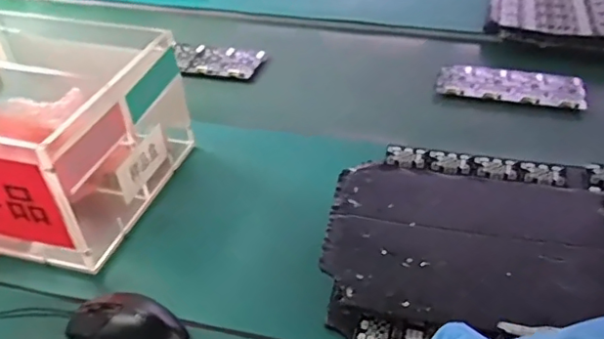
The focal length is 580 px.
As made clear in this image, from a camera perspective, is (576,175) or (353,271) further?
(576,175)

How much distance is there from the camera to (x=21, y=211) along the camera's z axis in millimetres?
592

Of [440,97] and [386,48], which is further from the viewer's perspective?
[386,48]

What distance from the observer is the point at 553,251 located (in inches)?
22.89

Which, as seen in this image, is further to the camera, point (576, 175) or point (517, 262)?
point (576, 175)

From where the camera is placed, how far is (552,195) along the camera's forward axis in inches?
25.64

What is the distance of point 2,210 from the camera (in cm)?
60.3

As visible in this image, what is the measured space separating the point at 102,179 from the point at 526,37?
73.6 centimetres

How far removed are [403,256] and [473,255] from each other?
0.073 meters

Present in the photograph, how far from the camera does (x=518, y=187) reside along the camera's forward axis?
678 mm

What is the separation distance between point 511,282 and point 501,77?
0.471 metres

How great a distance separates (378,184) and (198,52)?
51.8cm

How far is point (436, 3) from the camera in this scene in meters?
1.088

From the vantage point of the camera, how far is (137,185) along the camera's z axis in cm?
68.2

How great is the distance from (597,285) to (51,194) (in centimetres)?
53.7

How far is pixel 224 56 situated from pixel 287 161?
1.195ft

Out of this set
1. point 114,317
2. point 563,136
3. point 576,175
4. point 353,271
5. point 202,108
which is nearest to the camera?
point 114,317

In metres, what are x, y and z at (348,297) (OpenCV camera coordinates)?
(0.044, 0.122, 0.539)

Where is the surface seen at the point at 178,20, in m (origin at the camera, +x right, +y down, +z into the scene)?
(-0.261, -0.314, 1.275)

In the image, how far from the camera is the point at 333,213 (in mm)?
630

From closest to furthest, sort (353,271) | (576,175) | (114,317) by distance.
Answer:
1. (114,317)
2. (353,271)
3. (576,175)

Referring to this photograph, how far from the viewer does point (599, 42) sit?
96.0 centimetres

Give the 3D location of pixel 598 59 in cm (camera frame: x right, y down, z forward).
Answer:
(49.8, -18.4, 97.2)
